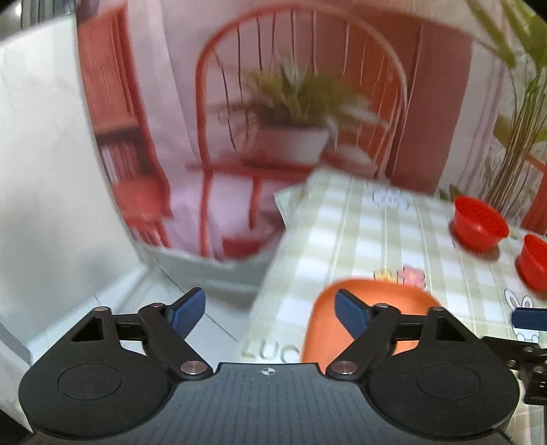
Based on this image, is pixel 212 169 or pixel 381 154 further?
pixel 212 169

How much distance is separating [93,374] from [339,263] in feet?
0.978

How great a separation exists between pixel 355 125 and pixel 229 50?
0.970 feet

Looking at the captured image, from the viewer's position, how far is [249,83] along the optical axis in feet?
1.448

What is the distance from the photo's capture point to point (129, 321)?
3.20 inches

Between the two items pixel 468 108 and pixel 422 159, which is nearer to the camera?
pixel 468 108

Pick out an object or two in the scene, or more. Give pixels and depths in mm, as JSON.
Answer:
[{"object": "orange plate", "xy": [325, 325], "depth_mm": 230}, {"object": "red bowls", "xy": [480, 223], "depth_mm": 358}]

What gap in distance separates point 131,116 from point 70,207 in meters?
0.428

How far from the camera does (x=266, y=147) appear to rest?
549 mm

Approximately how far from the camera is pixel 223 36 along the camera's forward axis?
1.231ft

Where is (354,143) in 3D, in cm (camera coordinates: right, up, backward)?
(18.0, 18.8, -50.1)

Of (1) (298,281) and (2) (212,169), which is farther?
(2) (212,169)

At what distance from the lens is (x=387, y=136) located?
46.6 centimetres

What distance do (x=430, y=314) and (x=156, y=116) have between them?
2.037 feet

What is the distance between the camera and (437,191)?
0.508m

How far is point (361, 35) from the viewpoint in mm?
329

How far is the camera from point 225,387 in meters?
0.052

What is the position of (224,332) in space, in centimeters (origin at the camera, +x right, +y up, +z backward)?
(-16.2, -35.5, -83.2)
